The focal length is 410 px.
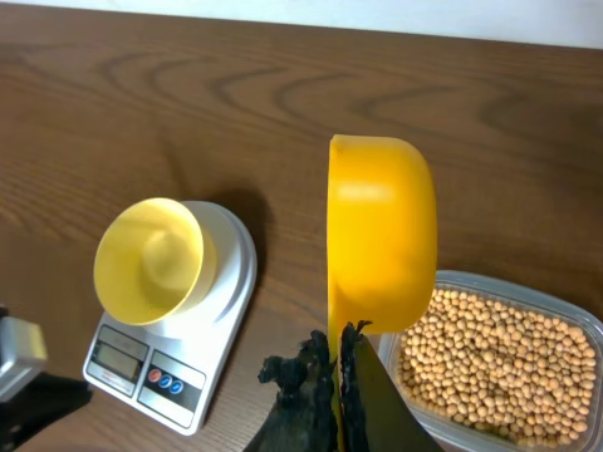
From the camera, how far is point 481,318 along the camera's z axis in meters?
0.31

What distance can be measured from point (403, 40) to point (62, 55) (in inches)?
20.57

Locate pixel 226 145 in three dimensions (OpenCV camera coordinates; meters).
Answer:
(-0.089, -0.098, 0.500)

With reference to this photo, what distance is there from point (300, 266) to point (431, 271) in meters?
0.33

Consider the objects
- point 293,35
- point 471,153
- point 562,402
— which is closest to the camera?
point 562,402

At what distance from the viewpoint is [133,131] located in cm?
55.2

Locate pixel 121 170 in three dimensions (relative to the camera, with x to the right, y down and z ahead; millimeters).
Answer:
(-232, -72, 538)

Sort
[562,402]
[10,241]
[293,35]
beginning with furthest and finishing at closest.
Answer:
[10,241], [293,35], [562,402]

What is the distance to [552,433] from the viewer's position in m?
0.28

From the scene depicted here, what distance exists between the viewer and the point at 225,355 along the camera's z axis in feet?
1.34

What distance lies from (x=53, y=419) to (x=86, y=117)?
1.328 feet

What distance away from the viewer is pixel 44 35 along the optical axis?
67.4 cm

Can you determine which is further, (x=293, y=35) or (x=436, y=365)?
(x=293, y=35)

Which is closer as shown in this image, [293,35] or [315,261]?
[315,261]

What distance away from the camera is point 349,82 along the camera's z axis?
1.557 ft

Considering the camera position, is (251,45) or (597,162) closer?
(597,162)

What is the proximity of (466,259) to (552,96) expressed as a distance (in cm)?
19.4

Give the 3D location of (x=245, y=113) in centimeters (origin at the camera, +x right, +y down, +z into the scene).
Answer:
(-6.8, -13.8, 50.5)

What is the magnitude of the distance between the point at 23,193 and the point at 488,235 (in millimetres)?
598

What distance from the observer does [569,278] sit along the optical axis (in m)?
0.35

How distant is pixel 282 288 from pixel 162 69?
36.0 centimetres

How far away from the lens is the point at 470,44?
442 mm

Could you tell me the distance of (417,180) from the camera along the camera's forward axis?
0.342 feet
